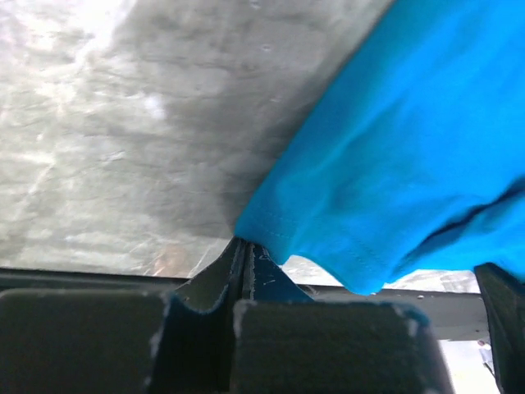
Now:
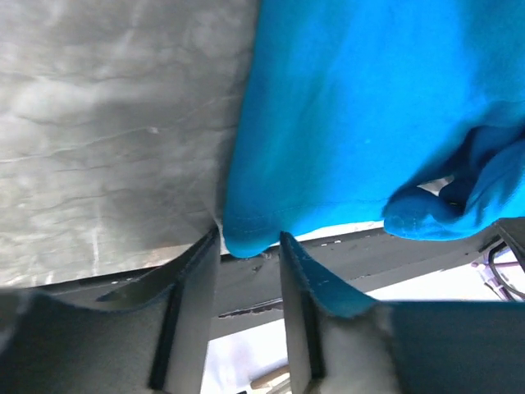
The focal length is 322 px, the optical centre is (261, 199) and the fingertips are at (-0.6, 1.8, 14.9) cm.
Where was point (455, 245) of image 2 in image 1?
[466, 319]
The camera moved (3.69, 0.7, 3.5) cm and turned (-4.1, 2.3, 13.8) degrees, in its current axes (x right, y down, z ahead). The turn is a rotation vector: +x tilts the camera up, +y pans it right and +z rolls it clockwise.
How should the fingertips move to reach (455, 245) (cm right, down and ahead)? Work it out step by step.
Same point in image 1: (466, 319)
Lens distortion: too large to triangulate
Depth by eye: about 32.2 cm
Right of the camera: about 19.7 cm
Down from the camera: about 4.6 cm
From the fingertips = (right, down, depth) - fingertips = (19.7, 4.6, 32.2) - (-0.6, 1.8, 14.9) = (20.3, 2.8, 17.3) cm
Between the fingers? no
